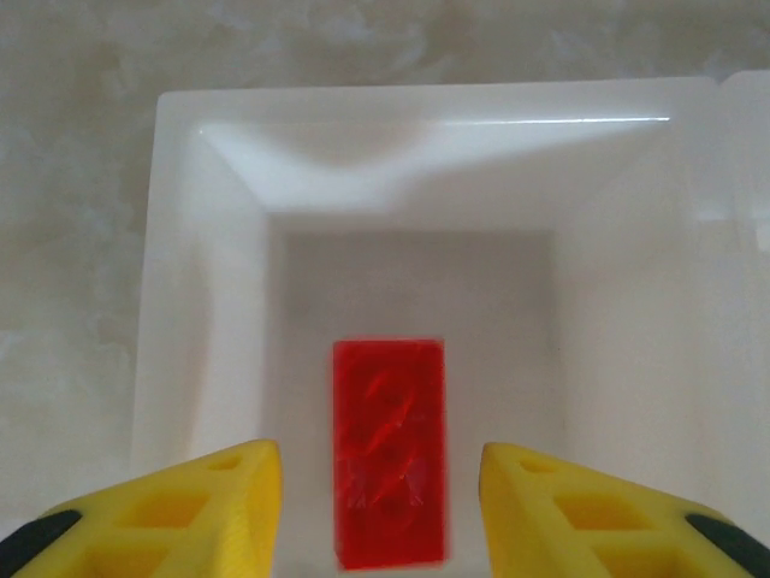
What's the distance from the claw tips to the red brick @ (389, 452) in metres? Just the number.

0.020

